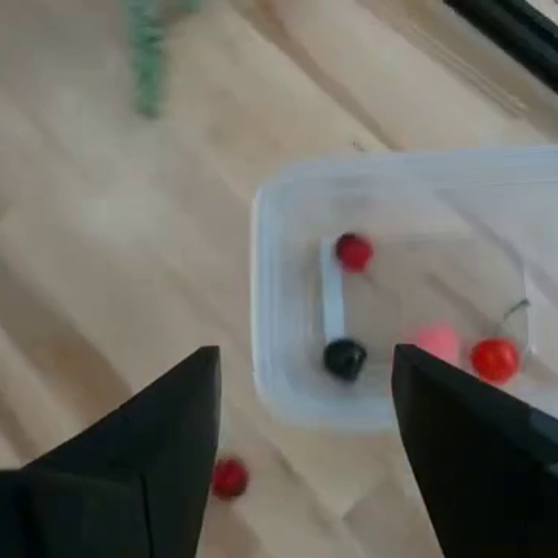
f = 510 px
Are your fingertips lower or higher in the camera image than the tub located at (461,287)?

Lower.

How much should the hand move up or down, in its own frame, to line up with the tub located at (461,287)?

Down: 2.1 inches.

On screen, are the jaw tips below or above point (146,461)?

Above.

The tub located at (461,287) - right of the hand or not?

Yes.

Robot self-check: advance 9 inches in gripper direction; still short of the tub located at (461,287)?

No.

